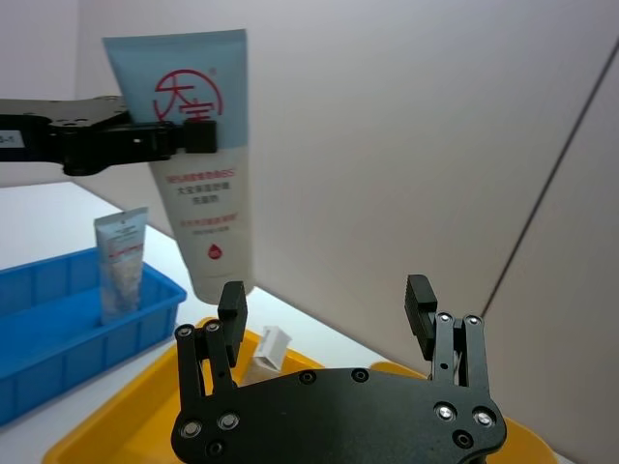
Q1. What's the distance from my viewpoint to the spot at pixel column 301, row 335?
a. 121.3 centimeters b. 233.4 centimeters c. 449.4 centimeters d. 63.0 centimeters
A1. d. 63.0 centimeters

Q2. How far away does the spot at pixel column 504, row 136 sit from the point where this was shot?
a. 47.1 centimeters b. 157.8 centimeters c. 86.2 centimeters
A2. a. 47.1 centimeters

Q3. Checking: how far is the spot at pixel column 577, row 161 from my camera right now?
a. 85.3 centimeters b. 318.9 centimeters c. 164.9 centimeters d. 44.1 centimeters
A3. d. 44.1 centimeters

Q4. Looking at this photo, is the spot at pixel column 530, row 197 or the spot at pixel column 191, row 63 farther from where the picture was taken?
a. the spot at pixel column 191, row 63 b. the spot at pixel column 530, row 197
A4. b. the spot at pixel column 530, row 197

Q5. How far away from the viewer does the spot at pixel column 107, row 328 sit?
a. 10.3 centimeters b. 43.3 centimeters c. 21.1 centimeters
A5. b. 43.3 centimeters

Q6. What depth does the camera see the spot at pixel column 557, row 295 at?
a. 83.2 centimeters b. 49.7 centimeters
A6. b. 49.7 centimeters

